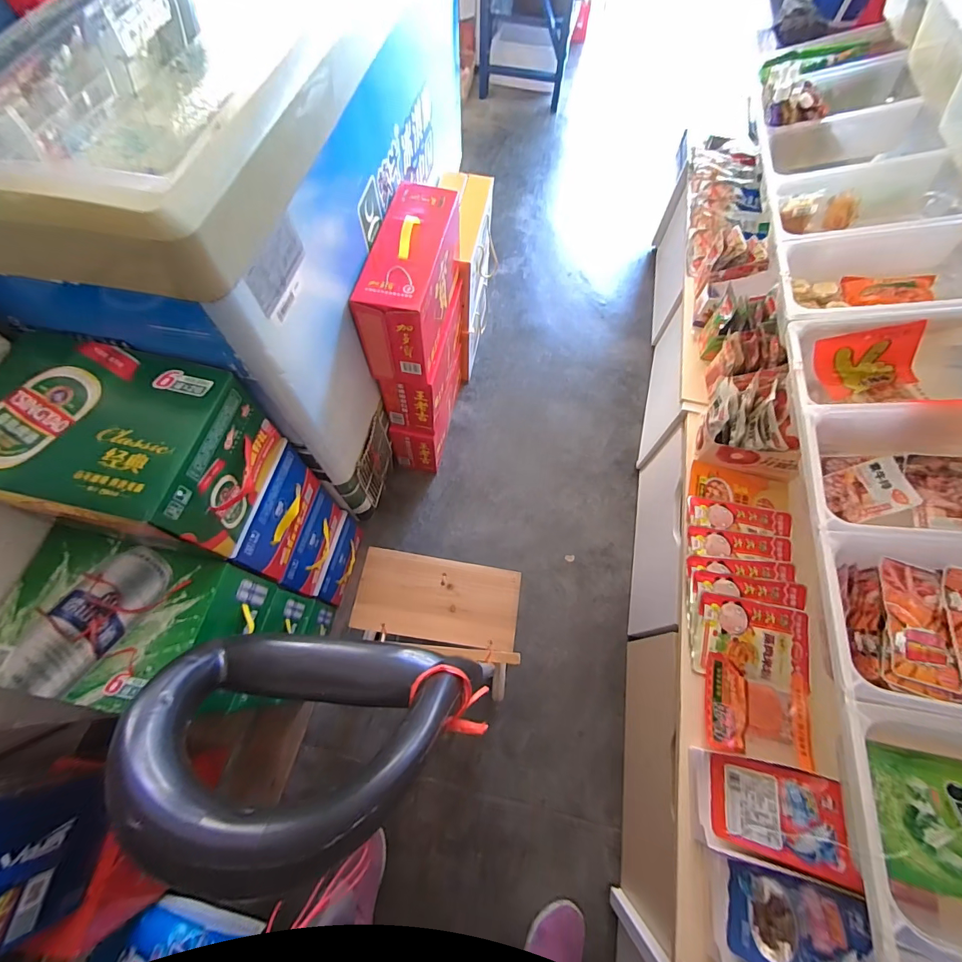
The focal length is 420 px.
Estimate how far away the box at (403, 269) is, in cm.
84.5
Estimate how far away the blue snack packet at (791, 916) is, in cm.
54.3
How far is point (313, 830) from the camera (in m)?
0.209
